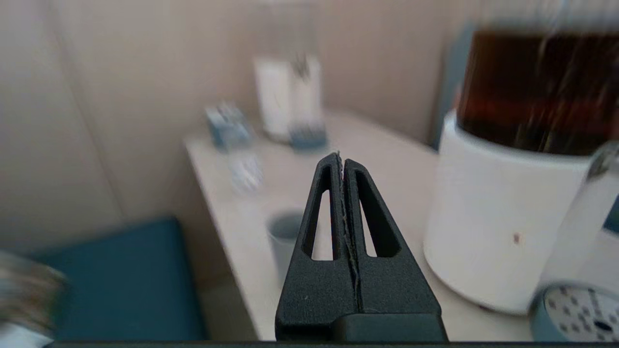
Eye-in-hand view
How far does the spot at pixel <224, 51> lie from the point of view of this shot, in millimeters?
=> 1119 mm
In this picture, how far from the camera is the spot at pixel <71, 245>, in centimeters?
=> 108.7 cm
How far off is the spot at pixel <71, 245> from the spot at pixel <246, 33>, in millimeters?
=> 971 mm
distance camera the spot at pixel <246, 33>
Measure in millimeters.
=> 1133 mm
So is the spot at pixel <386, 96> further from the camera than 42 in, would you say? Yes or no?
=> yes
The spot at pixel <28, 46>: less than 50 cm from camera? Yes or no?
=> no
